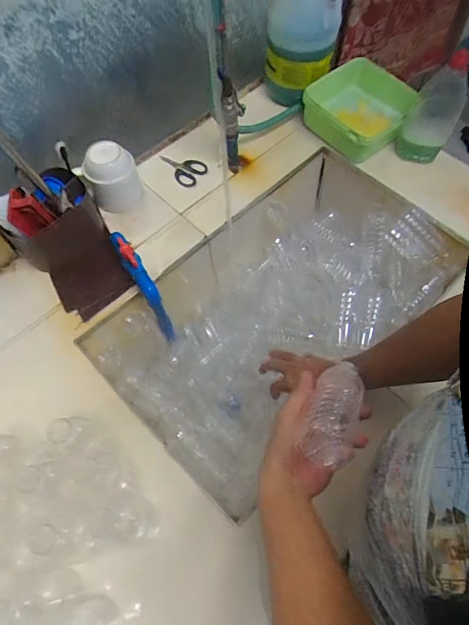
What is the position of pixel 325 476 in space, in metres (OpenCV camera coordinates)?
(0.103, 0.185, 0.472)

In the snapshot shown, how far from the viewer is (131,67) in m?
0.833

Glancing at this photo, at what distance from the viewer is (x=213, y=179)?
93.4 centimetres

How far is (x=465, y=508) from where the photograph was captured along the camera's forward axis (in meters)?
0.258

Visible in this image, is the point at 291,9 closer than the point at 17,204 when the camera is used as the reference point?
No

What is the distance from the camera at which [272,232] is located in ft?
3.353

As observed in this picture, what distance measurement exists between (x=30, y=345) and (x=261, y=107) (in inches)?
30.93

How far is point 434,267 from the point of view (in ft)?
2.864

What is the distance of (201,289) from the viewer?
1.025 meters

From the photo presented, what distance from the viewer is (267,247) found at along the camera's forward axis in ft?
3.477

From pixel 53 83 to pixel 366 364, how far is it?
69.4 centimetres

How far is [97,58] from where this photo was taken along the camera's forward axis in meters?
0.763

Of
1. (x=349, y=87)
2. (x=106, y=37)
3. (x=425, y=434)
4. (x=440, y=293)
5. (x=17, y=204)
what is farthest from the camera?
(x=349, y=87)

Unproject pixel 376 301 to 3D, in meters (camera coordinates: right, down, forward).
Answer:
(0.283, -0.021, 0.833)

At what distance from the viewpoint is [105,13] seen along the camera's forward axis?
0.709 m

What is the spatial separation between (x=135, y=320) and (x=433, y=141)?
0.763 metres

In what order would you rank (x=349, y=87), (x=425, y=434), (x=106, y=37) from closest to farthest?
(x=425, y=434), (x=106, y=37), (x=349, y=87)

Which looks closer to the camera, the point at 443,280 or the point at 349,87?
the point at 443,280

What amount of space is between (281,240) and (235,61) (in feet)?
1.483

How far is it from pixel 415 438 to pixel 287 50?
0.974 meters

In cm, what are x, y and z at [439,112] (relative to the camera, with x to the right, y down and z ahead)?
(44.0, -42.8, 89.4)

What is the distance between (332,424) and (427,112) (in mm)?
788
